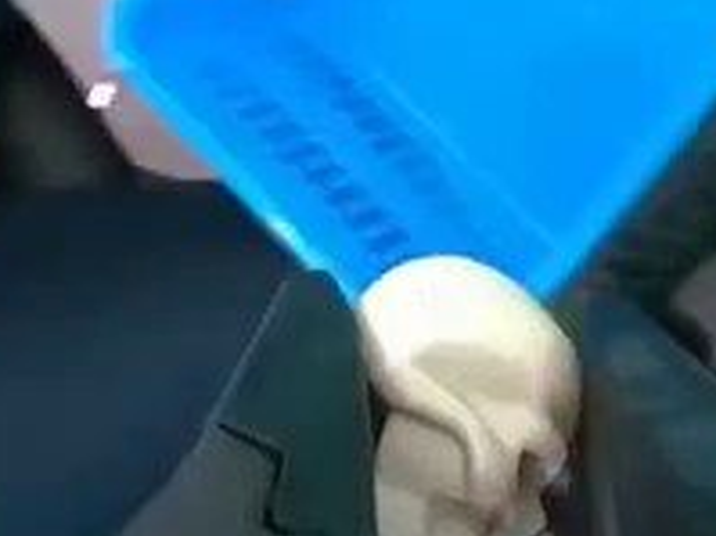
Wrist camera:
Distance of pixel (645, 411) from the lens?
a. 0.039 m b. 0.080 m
b
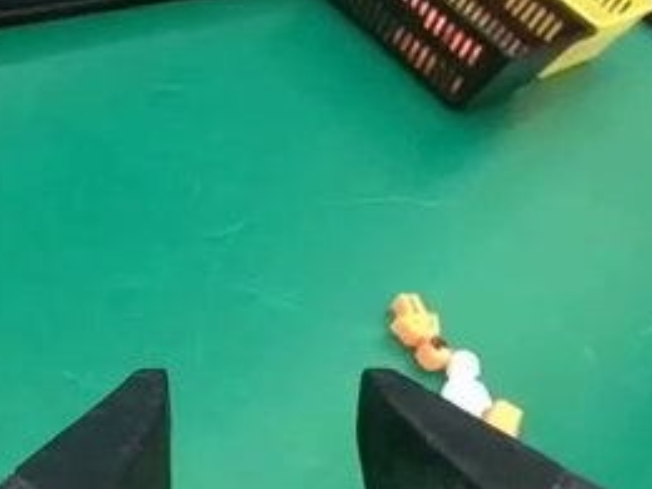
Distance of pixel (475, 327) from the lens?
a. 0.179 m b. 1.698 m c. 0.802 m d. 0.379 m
d
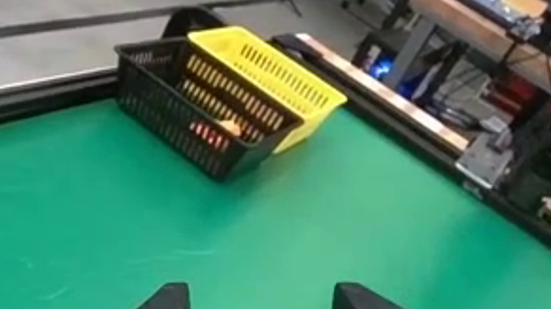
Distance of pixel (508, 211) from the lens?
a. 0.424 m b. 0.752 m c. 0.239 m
b
